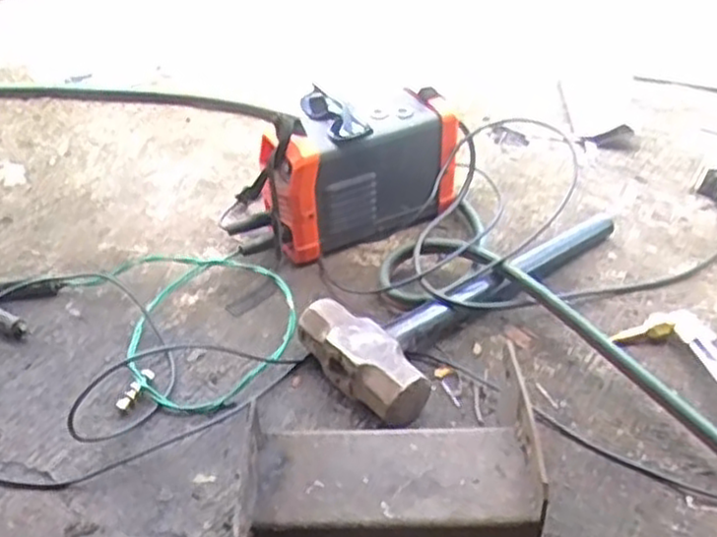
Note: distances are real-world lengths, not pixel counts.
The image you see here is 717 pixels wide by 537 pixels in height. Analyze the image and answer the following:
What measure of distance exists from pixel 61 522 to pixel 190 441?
138 mm

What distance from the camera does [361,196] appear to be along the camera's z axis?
942 mm

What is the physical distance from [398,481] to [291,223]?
0.401m

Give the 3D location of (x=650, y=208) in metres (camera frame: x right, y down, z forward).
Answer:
(0.394, -0.082, 1.035)

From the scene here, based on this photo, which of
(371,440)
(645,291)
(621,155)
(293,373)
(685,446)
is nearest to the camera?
(371,440)

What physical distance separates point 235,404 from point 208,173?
0.436 meters

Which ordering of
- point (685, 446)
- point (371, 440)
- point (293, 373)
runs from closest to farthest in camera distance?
point (371, 440) → point (685, 446) → point (293, 373)

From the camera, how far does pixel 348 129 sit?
888 mm

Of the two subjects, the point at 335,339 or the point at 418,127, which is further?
the point at 418,127

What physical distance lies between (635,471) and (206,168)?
0.727 m

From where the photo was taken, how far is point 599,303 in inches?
35.29

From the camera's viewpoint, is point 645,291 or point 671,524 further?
point 645,291

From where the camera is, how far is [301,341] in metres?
0.833

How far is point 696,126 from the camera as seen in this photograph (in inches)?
51.06

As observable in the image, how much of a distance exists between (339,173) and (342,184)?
0.015 metres

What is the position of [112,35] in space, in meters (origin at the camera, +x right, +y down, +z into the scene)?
(-0.453, -0.430, 1.412)

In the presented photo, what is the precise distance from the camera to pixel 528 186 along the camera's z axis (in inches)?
42.36

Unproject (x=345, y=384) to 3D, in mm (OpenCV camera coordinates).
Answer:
(-14, 120, 795)

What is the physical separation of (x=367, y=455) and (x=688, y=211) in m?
0.614

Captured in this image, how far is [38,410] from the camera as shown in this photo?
0.804 metres

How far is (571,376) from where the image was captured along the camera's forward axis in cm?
82.0

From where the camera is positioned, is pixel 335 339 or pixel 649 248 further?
pixel 649 248

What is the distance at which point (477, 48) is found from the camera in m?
1.379
